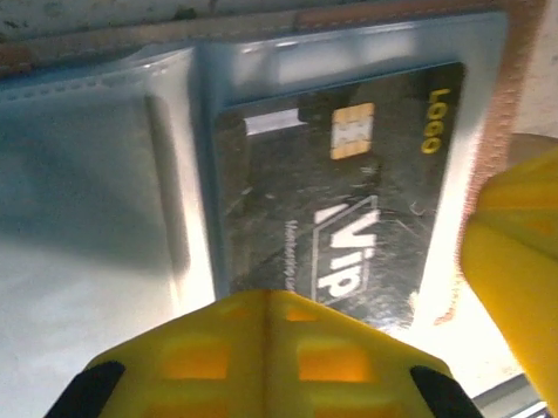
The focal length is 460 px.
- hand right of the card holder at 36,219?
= Yes
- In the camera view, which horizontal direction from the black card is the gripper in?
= left
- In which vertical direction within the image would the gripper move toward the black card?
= up
